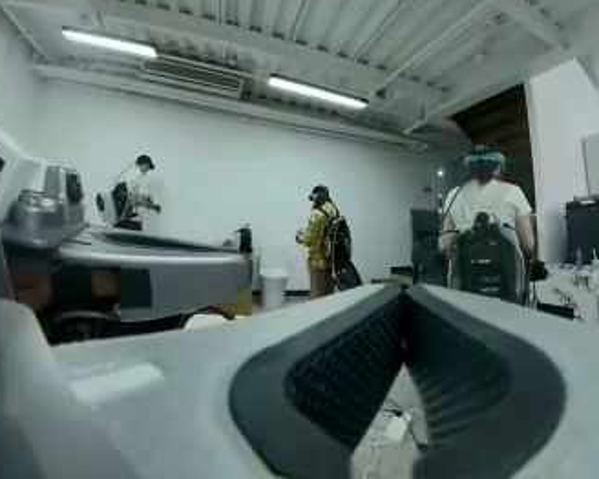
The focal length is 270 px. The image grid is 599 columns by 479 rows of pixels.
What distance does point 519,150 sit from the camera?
2.67m

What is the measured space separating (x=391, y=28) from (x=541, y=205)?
2177 mm

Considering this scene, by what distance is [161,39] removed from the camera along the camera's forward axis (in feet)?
8.79

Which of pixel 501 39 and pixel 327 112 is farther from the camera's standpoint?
pixel 327 112

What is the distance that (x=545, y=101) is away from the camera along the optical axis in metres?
1.73

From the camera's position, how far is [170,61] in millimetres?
2907

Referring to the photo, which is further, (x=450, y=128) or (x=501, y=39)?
(x=450, y=128)

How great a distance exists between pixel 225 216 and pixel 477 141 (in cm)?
371.2

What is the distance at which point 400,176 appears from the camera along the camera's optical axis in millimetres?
4421

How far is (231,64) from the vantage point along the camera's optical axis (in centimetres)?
309.5

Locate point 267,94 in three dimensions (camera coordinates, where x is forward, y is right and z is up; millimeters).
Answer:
(3803, -579, 2045)

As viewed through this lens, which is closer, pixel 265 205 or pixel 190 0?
pixel 190 0

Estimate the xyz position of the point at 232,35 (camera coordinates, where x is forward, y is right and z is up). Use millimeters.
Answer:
(2282, -785, 1836)

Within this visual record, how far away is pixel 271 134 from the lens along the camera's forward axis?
400.6 centimetres

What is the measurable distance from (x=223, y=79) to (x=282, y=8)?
138.9cm

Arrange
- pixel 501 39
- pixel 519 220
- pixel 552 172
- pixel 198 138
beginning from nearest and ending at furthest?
pixel 519 220 < pixel 501 39 < pixel 552 172 < pixel 198 138

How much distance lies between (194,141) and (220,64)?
113.1 cm

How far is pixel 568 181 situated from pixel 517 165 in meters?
1.20

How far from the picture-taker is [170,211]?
12.624ft

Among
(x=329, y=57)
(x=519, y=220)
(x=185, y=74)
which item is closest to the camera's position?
(x=519, y=220)

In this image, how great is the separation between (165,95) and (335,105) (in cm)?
232.3

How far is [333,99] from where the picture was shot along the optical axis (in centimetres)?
282.5

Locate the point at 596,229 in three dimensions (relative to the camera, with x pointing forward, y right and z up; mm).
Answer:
(1383, 2254, -117)
